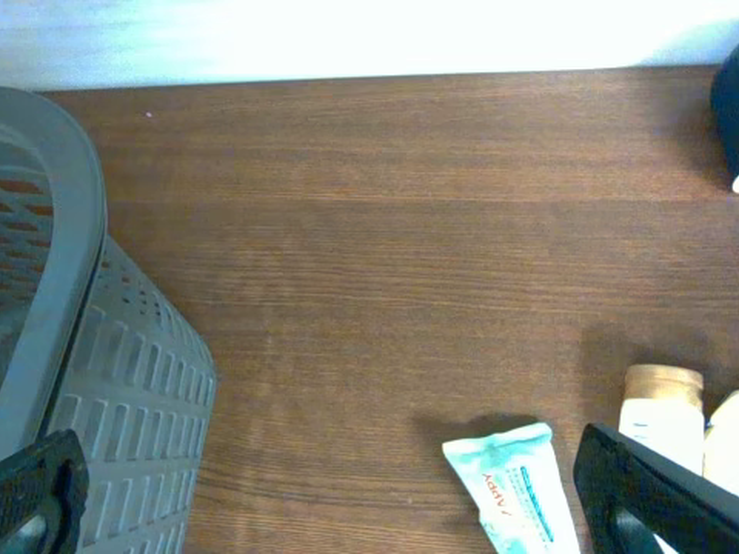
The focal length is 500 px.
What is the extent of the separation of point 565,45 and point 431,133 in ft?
0.50

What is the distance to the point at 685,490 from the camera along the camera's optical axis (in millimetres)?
72

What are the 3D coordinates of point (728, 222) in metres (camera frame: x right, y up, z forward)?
(0.310, 0.047, 0.451)

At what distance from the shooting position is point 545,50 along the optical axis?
50.3 centimetres

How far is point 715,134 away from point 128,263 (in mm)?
516

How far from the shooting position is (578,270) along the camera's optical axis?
0.45 meters

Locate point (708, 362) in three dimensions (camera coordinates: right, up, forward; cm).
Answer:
(26.8, -6.8, 41.2)

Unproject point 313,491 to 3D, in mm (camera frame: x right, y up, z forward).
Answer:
(-46, -173, 399)

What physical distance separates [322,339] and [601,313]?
238mm

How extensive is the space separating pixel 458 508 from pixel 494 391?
0.313 feet

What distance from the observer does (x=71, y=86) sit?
1.897 ft

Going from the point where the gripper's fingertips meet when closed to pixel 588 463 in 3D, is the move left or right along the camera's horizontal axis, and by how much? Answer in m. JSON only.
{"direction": "right", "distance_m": 0.047}

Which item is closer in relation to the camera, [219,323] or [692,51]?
[219,323]

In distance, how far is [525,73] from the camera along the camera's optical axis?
524 millimetres

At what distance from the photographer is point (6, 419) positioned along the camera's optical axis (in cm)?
15.0

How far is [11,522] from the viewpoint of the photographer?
0.228ft

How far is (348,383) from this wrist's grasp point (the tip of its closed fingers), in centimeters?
33.8

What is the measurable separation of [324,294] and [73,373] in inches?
10.87

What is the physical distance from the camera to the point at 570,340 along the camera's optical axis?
1.398ft

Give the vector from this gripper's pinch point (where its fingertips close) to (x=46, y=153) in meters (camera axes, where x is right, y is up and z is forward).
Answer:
(-0.120, 0.083, 0.093)

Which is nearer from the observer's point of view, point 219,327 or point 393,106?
point 219,327

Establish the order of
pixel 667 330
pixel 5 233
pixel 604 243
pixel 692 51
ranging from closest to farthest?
1. pixel 5 233
2. pixel 667 330
3. pixel 604 243
4. pixel 692 51

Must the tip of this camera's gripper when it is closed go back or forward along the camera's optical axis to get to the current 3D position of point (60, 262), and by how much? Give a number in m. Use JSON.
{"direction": "forward", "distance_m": 0.076}

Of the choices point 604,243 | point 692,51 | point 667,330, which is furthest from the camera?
point 692,51

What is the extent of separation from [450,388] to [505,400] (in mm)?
45

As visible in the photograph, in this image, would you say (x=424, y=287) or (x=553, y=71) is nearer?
(x=424, y=287)

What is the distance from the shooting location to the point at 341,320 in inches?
17.65
